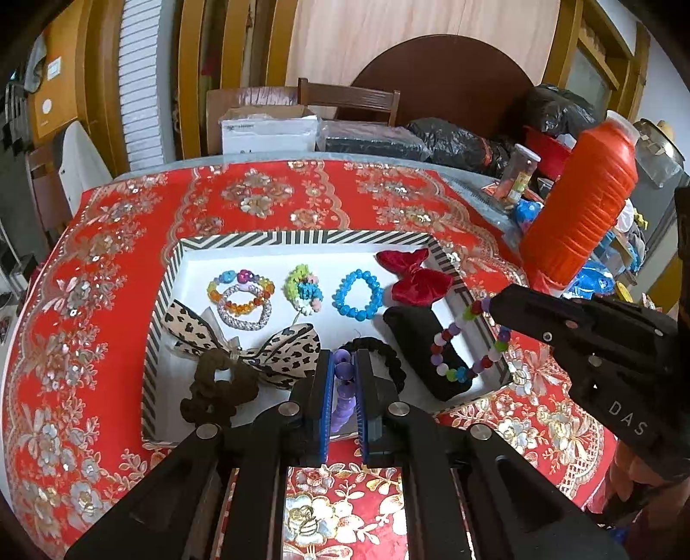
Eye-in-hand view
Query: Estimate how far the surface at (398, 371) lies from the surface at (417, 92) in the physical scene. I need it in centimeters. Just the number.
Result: 120.1
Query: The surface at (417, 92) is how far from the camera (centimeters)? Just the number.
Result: 91.2
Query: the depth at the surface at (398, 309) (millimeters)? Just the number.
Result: 253
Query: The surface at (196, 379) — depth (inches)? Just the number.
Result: 6.6
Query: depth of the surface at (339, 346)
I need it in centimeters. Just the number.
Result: 25.4
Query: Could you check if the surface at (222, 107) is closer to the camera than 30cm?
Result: nope
